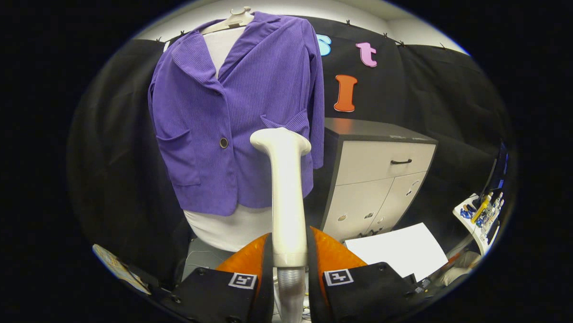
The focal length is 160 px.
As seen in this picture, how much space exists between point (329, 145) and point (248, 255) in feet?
1.265

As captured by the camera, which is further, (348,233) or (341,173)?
(348,233)

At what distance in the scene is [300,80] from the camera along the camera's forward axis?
0.315 meters

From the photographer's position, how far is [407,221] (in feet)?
3.573

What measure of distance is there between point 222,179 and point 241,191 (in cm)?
5.6

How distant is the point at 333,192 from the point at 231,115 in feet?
1.252

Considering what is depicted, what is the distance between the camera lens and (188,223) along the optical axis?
1129mm

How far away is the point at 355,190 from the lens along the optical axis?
0.479 meters

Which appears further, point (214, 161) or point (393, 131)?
point (393, 131)

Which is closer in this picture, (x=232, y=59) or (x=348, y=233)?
(x=232, y=59)

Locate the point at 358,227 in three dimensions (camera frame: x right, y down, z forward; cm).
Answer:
(34.5, 35.8, 62.5)

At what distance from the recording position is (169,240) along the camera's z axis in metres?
0.827

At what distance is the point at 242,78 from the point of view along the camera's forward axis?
290 mm

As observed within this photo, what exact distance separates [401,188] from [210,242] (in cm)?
78.6

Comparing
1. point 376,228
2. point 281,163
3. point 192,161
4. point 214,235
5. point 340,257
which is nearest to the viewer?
point 340,257

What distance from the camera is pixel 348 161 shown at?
415 millimetres

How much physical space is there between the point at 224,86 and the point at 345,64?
1078 millimetres

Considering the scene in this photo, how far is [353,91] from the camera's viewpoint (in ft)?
3.341

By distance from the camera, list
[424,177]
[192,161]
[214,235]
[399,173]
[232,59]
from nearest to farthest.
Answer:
1. [232,59]
2. [192,161]
3. [214,235]
4. [399,173]
5. [424,177]

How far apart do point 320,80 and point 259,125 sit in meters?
0.214

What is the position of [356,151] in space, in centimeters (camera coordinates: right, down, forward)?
(19.2, -3.5, 40.1)

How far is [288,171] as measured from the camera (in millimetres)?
152

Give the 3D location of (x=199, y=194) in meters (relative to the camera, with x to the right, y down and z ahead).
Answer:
(-0.224, 0.092, 0.348)
